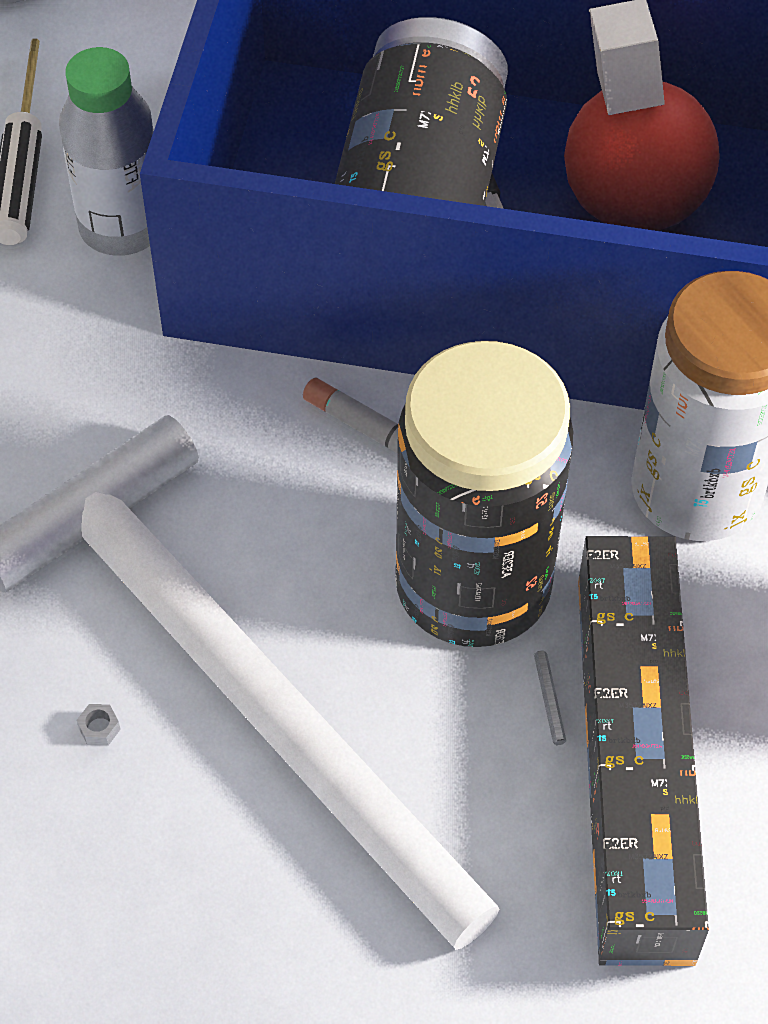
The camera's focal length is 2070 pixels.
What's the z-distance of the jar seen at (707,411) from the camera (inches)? The camera is 34.4 inches from the jar seen at (707,411).
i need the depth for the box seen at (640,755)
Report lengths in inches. 33.8 inches from the camera.
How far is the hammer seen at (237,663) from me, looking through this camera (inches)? 35.5 inches, roughly.
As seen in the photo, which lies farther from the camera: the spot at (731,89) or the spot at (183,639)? The spot at (731,89) is the more distant one.
